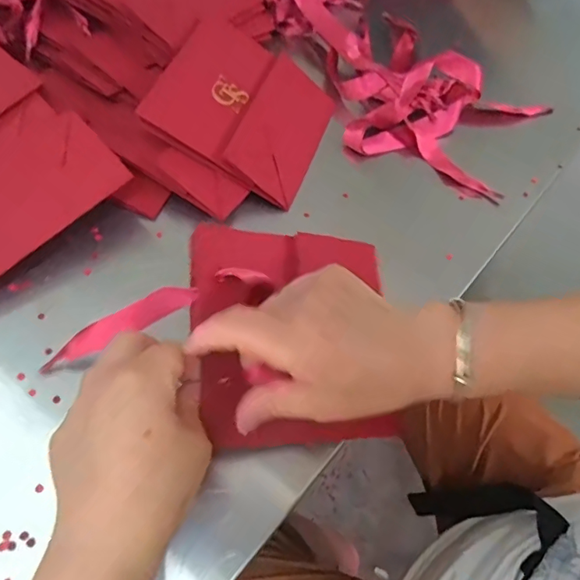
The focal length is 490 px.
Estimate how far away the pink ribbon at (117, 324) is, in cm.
32.2
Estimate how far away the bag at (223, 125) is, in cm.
42.2
